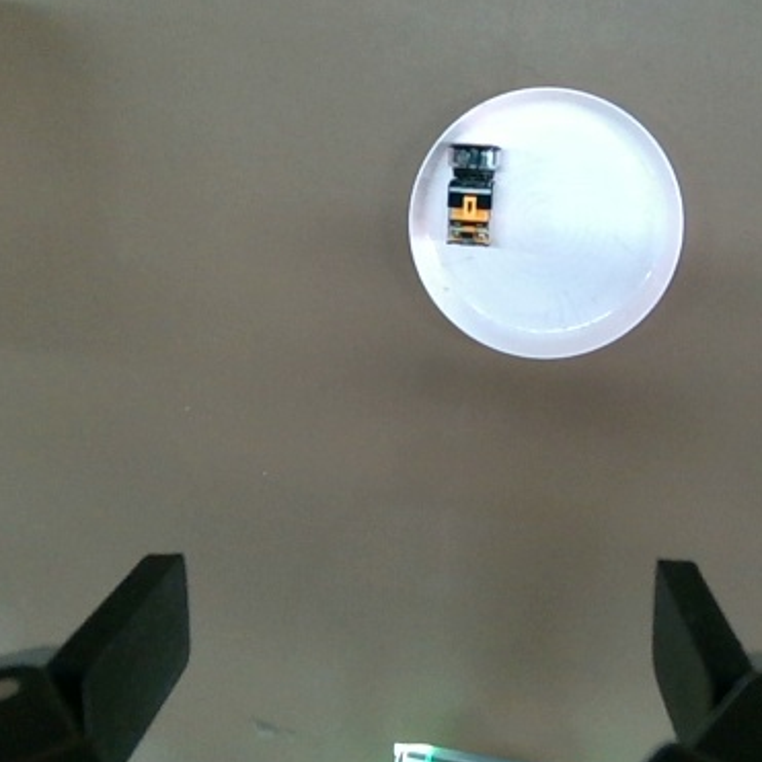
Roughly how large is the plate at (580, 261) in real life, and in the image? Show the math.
Actual span ≈ 18.4 cm
Edge pixels: (409, 223), (682, 223)
Span in pixels = 682 - 409 = 273 px
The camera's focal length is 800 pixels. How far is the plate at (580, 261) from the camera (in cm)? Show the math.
Distance from the camera = focal length * actual span / span in pixels = 800 * 18.4 / 273 = 53.9 cm
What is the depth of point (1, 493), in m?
0.65
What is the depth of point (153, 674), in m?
0.13
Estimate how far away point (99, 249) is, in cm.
59.2
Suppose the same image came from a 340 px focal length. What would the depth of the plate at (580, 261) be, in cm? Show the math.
Distance from the camera = focal length * actual span / span in pixels = 340 * 18.4 / 273 = 22.9 cm
